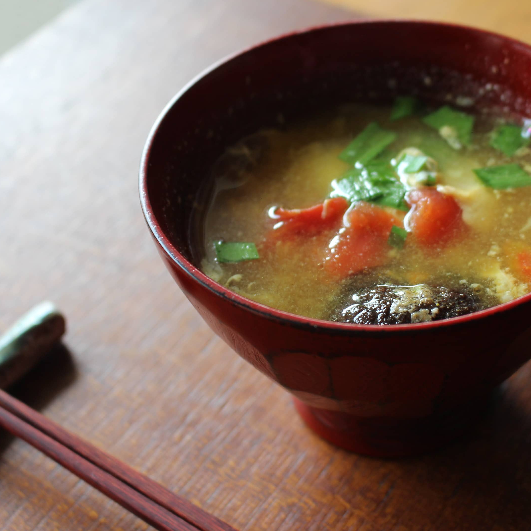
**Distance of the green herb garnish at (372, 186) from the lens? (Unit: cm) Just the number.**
31.6

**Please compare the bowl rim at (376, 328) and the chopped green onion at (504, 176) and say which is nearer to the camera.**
bowl rim

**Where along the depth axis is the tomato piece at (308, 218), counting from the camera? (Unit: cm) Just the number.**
30.9

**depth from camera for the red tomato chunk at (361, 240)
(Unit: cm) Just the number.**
30.2

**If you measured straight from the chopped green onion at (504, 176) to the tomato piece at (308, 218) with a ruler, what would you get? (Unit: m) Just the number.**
0.055

